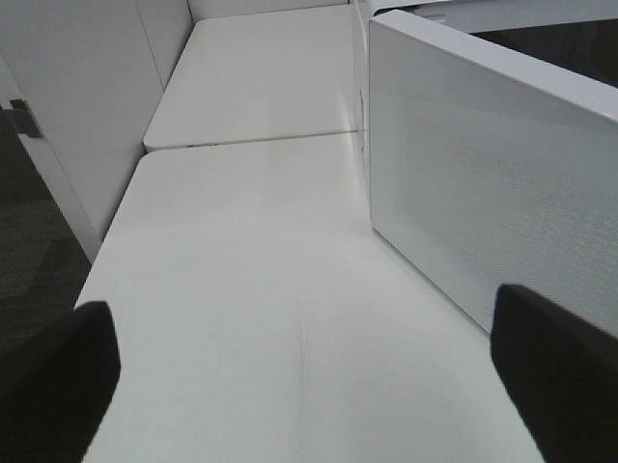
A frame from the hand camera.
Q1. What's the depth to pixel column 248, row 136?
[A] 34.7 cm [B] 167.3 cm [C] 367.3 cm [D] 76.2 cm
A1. D

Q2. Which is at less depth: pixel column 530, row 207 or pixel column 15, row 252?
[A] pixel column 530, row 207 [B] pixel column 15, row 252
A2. A

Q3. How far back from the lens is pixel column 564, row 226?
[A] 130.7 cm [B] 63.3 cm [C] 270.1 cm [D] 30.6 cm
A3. D

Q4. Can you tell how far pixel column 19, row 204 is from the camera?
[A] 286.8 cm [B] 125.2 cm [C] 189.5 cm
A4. C

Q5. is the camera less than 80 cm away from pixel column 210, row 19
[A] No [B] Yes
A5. A

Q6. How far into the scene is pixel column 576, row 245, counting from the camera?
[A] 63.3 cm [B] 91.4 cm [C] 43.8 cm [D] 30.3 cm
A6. D

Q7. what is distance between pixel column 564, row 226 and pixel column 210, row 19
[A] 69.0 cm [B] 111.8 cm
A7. B

